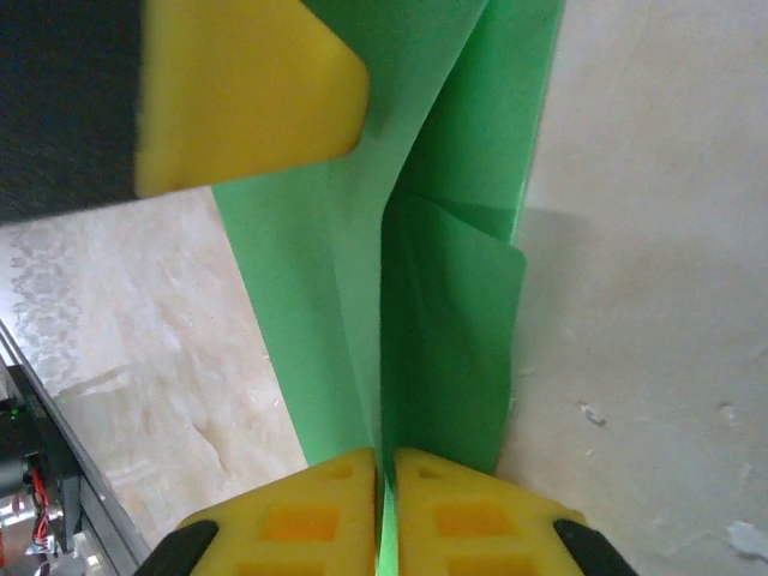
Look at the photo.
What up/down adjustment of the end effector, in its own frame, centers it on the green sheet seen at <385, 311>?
up 2.9 cm
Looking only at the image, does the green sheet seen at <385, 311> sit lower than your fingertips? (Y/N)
N
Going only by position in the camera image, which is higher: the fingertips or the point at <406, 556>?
the fingertips
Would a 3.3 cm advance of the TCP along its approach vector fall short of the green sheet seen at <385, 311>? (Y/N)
N
